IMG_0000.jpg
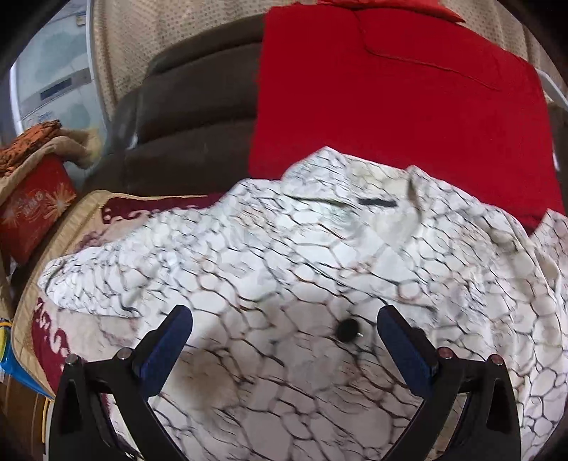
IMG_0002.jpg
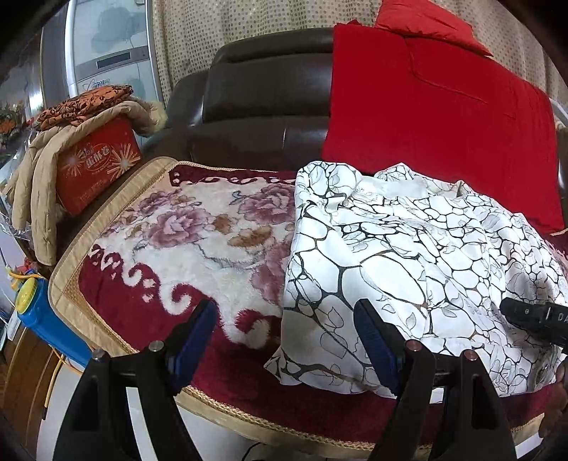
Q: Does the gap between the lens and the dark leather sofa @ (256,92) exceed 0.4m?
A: yes
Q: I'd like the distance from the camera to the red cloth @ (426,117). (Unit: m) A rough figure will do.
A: Depth: 0.44m.
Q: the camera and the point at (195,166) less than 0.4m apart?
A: no
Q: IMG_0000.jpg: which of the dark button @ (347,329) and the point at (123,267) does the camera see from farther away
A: I think the point at (123,267).
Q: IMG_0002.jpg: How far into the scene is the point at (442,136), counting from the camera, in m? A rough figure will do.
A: 0.43m.
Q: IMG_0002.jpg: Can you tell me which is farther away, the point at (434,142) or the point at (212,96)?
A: That's the point at (212,96).
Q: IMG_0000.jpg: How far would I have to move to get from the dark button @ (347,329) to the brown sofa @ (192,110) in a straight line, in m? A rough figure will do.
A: I get 0.63m.
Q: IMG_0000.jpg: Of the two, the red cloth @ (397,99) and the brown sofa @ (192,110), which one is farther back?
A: Probably the brown sofa.
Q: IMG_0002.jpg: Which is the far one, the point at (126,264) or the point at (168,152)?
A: the point at (168,152)
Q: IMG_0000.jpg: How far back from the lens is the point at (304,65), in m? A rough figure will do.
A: The point at (304,65) sits about 0.38m away.
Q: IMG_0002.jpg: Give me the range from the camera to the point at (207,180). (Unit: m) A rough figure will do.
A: That's 0.51m.
